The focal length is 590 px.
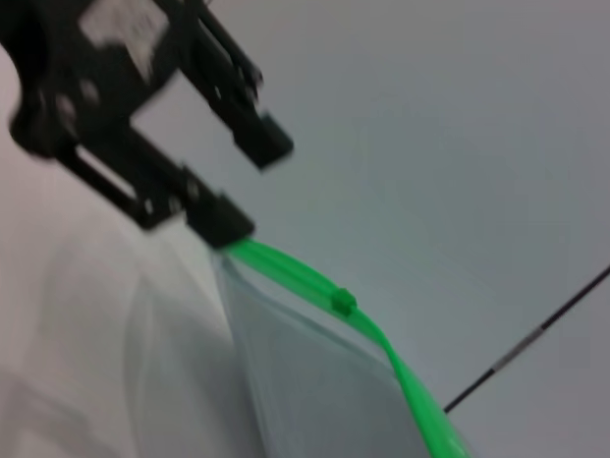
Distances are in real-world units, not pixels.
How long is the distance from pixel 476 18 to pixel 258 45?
7.04 inches

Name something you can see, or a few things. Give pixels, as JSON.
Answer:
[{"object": "slider", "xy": [343, 303]}]

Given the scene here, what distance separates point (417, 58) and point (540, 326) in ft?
0.700

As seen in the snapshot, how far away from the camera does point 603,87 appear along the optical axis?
0.390m

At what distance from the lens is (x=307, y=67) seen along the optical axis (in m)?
0.484

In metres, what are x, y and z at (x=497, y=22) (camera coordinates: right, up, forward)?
(0.135, 0.145, 0.418)

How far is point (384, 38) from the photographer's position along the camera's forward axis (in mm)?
454

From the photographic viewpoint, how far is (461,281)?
44.2cm

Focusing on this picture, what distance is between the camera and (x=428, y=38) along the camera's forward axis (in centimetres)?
43.9

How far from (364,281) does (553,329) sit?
0.144 m

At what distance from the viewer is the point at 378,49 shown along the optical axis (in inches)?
17.98

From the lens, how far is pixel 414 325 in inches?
18.26

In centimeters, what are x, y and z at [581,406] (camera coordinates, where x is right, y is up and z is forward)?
(18.9, -12.1, 40.9)

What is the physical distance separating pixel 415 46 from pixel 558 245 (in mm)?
177

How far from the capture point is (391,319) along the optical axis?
473 mm
